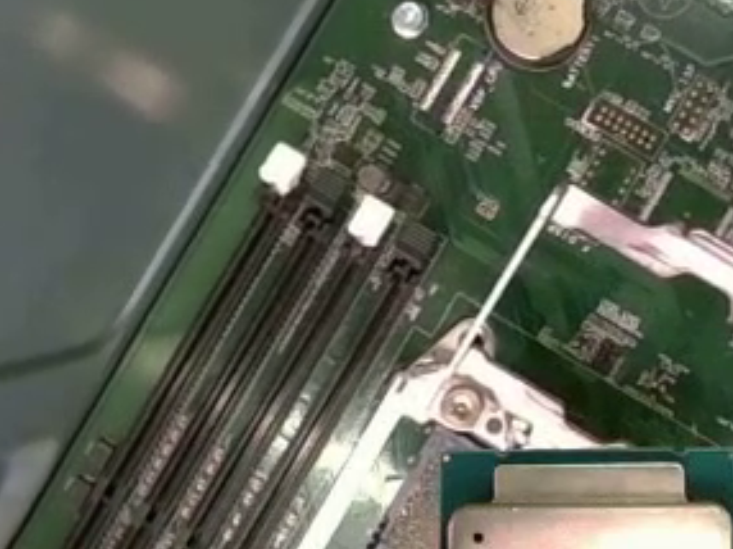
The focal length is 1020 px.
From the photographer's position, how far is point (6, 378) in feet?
0.610

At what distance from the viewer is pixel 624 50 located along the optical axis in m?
0.208

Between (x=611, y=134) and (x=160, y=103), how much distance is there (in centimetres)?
9.2

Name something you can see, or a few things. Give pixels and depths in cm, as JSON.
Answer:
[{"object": "cpu cover", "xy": [726, 278], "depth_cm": 20.5}]

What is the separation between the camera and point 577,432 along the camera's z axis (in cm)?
20.5

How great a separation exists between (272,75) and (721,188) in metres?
0.097

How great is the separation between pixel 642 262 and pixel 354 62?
74 mm

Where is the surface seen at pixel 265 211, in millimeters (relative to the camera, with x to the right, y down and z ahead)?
(-20, -13, 215)

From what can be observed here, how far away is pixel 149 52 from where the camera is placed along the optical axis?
0.162 m

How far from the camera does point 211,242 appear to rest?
0.224 meters

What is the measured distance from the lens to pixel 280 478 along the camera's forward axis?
0.221 meters

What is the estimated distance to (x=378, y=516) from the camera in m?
0.220

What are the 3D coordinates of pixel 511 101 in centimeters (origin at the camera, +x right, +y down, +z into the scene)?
(3.1, -3.7, 21.2)

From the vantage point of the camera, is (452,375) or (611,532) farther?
(452,375)

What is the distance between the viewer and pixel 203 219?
0.742 feet

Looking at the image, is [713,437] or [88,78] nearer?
[88,78]

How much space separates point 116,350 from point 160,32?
0.086 m

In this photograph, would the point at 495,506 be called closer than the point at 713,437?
Yes
